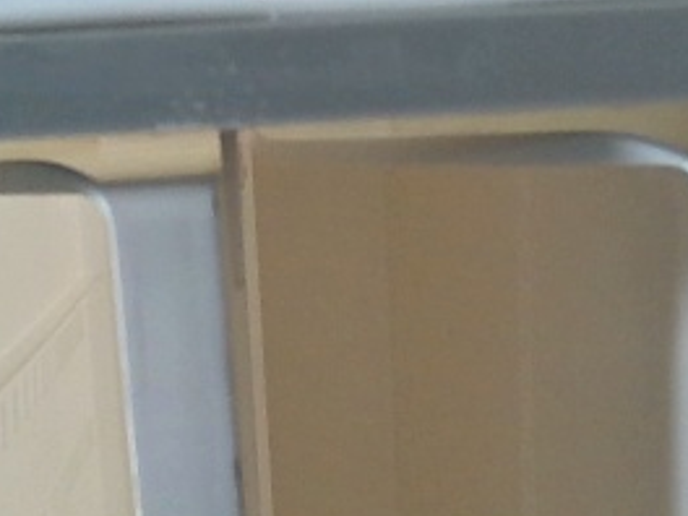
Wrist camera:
Input: Kindly provide the distance between the drawer located at [188, 493] and the spot at pixel [598, 129]. Answer in a sentence.
Output: The direct distance between the drawer located at [188, 493] and the spot at pixel [598, 129] works out to 6.3 cm.
Input: Kindly provide the distance between the spot at pixel [129, 287] and the spot at pixel [673, 290]. Answer in a sentence.
Output: The direct distance between the spot at pixel [129, 287] and the spot at pixel [673, 290] works out to 7.1 cm.
Input: Kindly provide the distance between the spot at pixel [585, 316] and the spot at pixel [76, 97]. Answer in a sentence.
Output: The direct distance between the spot at pixel [585, 316] and the spot at pixel [76, 97] works out to 11.4 cm.
Input: Kindly provide the distance between the spot at pixel [170, 347] and the spot at pixel [681, 433]. Answer in a sentence.
Output: The direct distance between the spot at pixel [170, 347] and the spot at pixel [681, 433] works out to 7.0 cm.
Input: The spot at pixel [76, 97] is how far from the camera? Answer in a sentence.
Output: Relative to the camera, the spot at pixel [76, 97] sits at a depth of 9.9 cm.
